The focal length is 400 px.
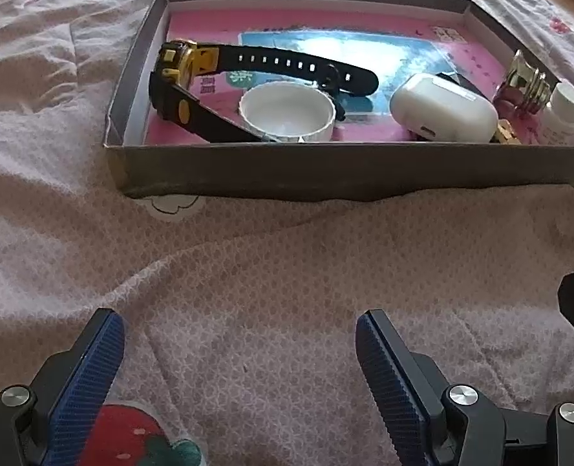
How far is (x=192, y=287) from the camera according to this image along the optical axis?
15.5cm

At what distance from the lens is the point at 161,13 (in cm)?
27.6

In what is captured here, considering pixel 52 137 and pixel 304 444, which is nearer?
pixel 304 444

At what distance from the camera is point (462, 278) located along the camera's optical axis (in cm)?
17.7

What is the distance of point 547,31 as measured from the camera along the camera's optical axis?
1.368 ft

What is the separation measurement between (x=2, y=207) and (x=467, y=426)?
20.7 centimetres

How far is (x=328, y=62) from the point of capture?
0.231 meters

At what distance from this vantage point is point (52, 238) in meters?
0.156

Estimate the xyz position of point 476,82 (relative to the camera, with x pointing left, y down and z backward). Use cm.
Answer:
(-15.2, -11.5, -27.4)

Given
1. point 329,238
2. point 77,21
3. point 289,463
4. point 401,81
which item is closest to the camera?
point 289,463

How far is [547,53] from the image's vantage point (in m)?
0.352

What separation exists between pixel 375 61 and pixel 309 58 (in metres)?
0.068

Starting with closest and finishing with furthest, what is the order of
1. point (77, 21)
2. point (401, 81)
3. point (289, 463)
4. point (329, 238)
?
point (289, 463) < point (329, 238) < point (401, 81) < point (77, 21)

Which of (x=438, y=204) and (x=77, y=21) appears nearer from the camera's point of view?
(x=438, y=204)

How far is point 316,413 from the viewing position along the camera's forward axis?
0.137m

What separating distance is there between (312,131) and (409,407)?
14.9 centimetres

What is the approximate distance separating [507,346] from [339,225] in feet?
0.321

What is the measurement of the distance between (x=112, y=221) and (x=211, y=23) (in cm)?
21.1

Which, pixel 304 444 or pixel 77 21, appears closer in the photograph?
pixel 304 444

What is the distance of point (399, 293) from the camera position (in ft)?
0.553

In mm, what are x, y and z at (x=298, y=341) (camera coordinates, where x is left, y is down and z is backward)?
(-5, 42, -152)

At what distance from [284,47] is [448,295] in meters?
0.209

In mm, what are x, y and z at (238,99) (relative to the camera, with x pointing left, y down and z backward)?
(29, -81, -230)
